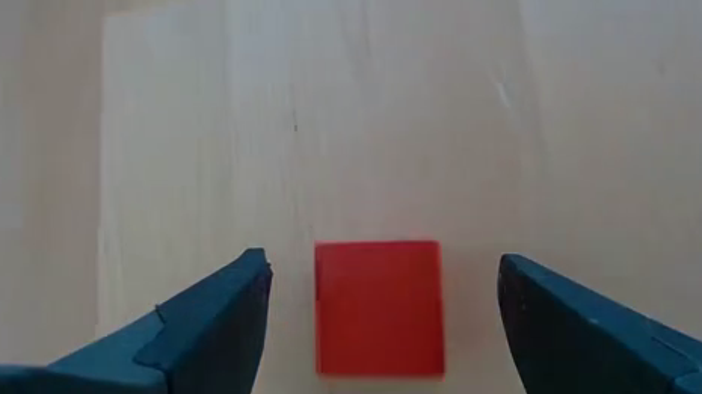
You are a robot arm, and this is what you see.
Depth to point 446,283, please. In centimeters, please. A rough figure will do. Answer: 14 cm
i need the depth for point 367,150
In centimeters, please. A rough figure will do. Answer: 15 cm
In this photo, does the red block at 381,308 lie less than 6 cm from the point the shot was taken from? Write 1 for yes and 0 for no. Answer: 0
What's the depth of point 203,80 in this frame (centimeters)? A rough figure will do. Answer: 16 cm
